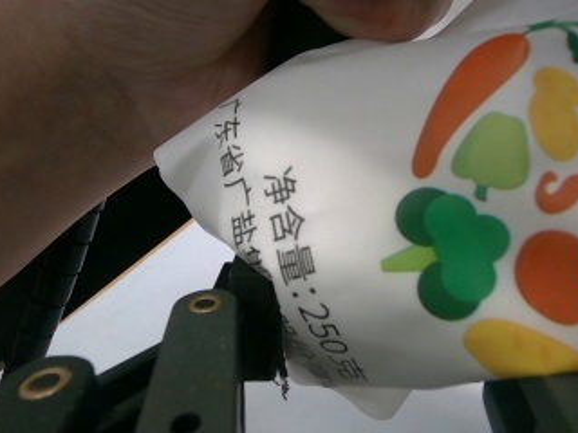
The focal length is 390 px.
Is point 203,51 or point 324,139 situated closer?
point 324,139

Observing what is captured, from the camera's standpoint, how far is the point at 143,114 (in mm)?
117

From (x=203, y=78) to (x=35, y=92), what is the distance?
0.043m

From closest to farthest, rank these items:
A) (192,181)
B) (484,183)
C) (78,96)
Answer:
(484,183)
(192,181)
(78,96)

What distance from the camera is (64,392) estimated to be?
63 millimetres

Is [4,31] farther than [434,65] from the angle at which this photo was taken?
Yes

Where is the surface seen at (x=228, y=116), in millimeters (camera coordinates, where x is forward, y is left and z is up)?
(80, 12, 20)

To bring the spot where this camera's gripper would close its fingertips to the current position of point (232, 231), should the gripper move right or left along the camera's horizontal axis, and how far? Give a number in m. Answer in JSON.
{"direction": "left", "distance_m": 0.027}

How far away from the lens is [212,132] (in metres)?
0.081

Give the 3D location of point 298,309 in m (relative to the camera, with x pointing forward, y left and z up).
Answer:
(0.072, -0.002, -0.017)

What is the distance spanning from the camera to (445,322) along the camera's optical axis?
6.3 centimetres

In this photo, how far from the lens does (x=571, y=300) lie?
58mm

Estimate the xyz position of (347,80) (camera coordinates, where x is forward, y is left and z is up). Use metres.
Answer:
(0.071, -0.011, 0.025)

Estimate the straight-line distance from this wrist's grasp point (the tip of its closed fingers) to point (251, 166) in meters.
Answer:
0.045

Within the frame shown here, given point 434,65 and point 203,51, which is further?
point 203,51

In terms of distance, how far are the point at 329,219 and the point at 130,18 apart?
70 millimetres

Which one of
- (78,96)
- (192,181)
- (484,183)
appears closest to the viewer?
(484,183)

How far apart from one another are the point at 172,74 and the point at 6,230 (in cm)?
6.8

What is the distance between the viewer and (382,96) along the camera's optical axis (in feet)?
0.220

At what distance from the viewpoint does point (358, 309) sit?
2.65 inches

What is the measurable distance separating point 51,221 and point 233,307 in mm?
81

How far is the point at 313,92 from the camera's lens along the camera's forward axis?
7.3cm

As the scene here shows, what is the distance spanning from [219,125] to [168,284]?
12.35 inches

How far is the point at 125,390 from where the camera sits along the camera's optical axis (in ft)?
0.239

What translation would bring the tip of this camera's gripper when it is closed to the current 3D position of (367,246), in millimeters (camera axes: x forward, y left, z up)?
(-46, 2, 1)

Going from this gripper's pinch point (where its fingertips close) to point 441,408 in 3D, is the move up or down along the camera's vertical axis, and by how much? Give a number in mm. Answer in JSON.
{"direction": "down", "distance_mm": 86}

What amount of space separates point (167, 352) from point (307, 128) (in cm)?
4.6
